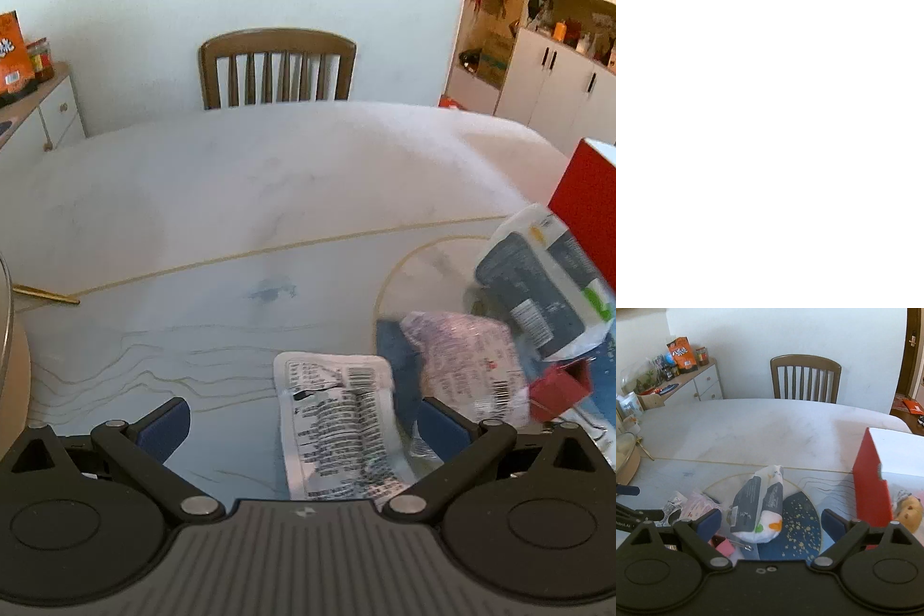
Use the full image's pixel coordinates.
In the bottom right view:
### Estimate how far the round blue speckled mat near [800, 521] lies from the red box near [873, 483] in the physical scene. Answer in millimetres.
127 mm

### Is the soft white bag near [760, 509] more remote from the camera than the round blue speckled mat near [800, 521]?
no

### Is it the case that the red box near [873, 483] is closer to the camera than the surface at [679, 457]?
yes

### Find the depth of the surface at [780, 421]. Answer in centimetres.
45.7 cm

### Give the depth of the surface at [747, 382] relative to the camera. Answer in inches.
44.0 in

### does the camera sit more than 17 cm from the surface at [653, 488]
yes

